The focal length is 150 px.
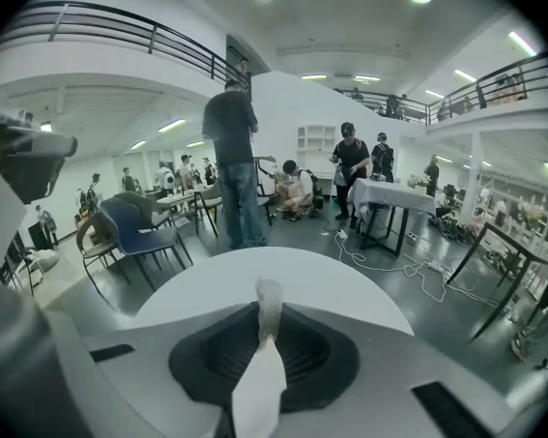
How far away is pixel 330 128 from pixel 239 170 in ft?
11.066

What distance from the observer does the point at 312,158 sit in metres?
3.744

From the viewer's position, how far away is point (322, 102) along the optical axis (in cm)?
324.4

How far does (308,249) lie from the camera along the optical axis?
5.484 ft

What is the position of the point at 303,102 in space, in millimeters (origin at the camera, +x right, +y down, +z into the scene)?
(819, -3111, 3360)

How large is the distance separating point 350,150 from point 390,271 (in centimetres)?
170.4

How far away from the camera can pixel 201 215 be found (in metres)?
2.819

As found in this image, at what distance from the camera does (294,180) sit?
256.4 centimetres

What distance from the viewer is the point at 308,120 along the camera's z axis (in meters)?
3.469

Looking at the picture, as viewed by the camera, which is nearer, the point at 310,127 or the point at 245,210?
the point at 245,210

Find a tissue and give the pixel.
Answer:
(267, 313)

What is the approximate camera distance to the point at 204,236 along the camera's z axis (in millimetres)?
1983

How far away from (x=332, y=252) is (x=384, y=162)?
271.6 cm

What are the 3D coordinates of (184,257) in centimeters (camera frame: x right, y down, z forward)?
(-104.3, 43.9, 148.6)

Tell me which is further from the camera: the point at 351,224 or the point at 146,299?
the point at 351,224

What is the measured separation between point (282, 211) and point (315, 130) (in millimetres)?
2444

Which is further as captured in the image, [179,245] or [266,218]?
[266,218]

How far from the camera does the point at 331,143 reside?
11.506 feet
